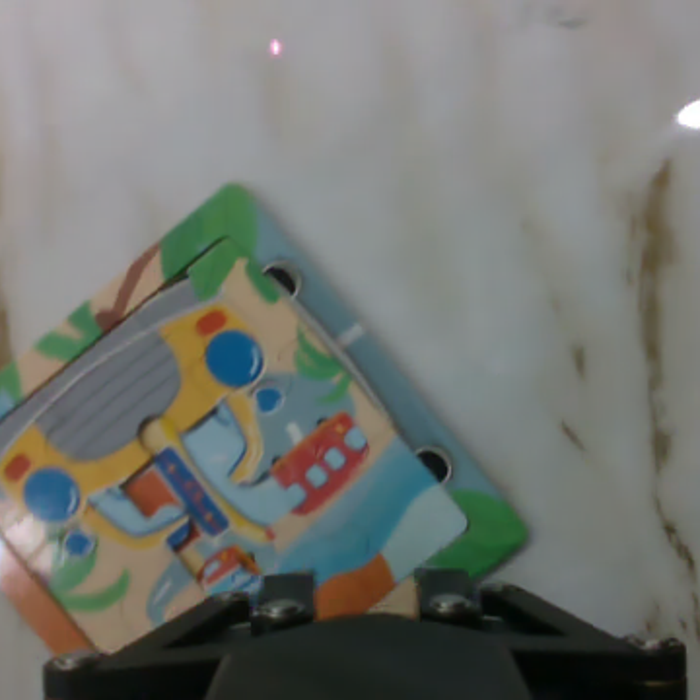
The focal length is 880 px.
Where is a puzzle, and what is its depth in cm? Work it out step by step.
Position in the image: (183, 457)
Opposite edges: (42, 637), (383, 357)
Apparent size = √((383 - 42)² + (637 - 357)²) = 441 px
Actual size ≈ 14.4 cm
Depth = focal length · actual size / apparent size = 880 · 14.4 / 441 = 28.7 cm
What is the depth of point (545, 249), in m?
0.275
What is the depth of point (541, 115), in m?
0.273
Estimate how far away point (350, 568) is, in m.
0.278
